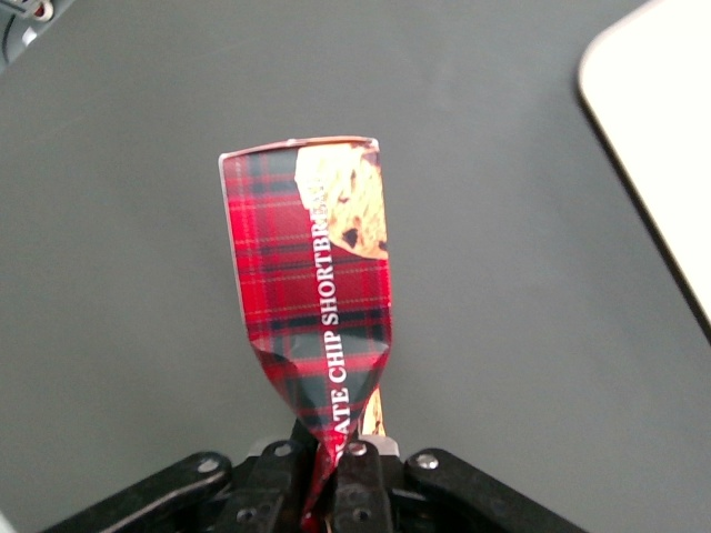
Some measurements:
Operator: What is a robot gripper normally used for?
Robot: It is used for grasping and moving objects.
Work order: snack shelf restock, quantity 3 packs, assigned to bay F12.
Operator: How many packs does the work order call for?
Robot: The work order calls for 3 packs.
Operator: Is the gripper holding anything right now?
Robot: Yes, it is pinching a red tartan shortbread packet.
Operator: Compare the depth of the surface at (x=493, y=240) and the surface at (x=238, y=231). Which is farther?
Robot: surface at (x=493, y=240)
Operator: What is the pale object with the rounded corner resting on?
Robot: A grey surface
